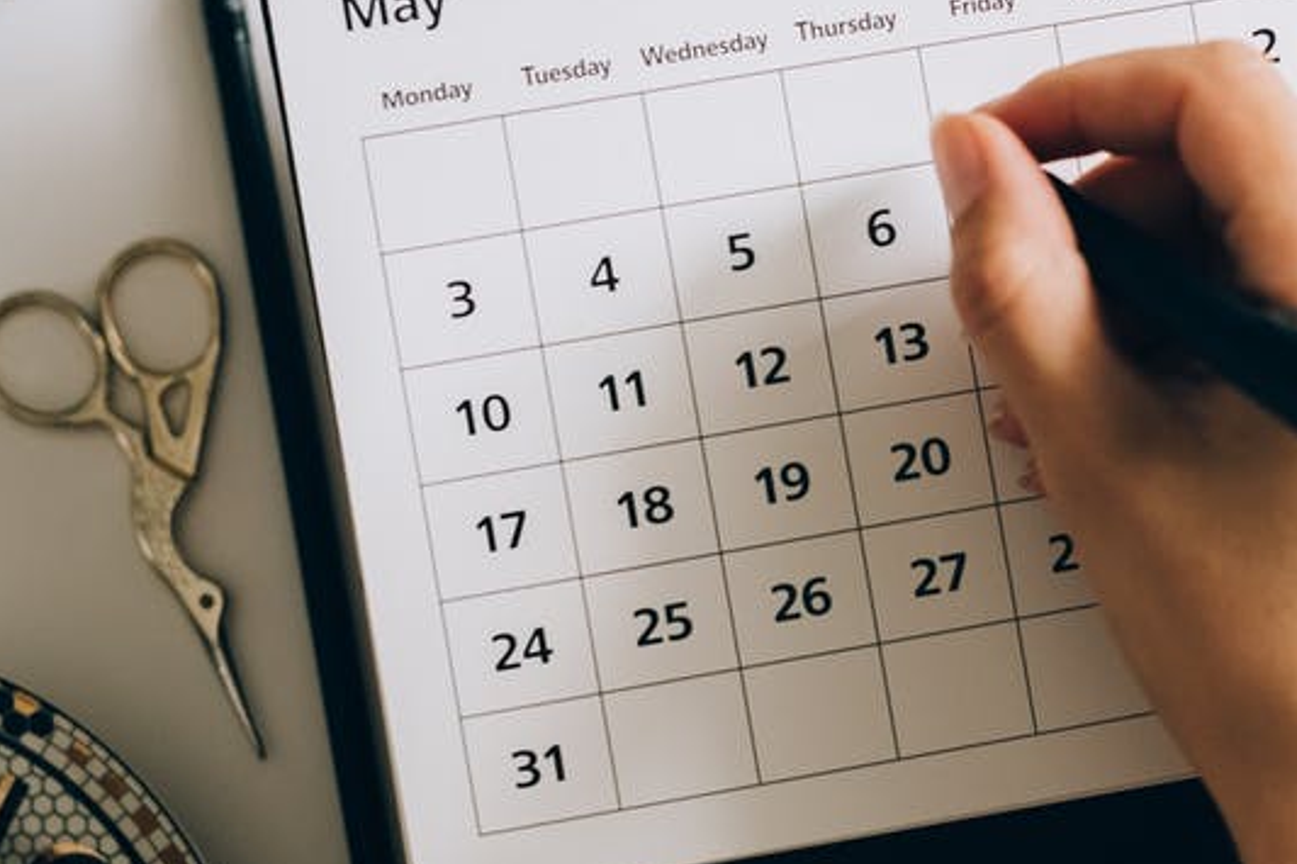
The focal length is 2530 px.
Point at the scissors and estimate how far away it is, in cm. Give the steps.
Pixel: (139, 432)
Endpoints: (98, 278), (256, 753)
Size in pixels = sqrt((256 - 98)^2 + (753 - 278)^2) = 501 px
Actual size ≈ 9.3 cm
Distance = focal length * actual size / size in pixels = 2530 * 9.3 / 501 = 47.0 cm
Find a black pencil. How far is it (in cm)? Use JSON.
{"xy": [305, 490], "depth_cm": 46.8}
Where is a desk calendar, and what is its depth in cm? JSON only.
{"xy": [758, 290], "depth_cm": 42.4}
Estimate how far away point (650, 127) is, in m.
0.42
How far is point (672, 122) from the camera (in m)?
0.42
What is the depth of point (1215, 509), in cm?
36.9
